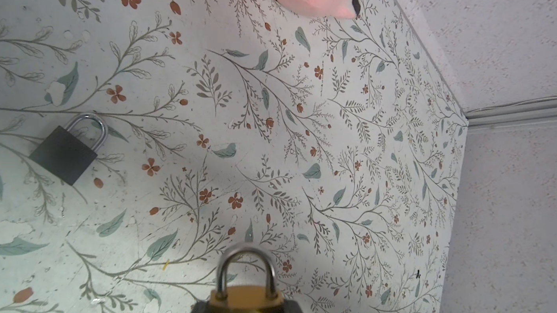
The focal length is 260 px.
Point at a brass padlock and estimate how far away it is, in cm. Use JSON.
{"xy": [245, 307], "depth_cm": 8.2}
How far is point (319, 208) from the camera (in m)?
0.350
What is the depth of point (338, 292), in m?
0.369
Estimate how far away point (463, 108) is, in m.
0.680
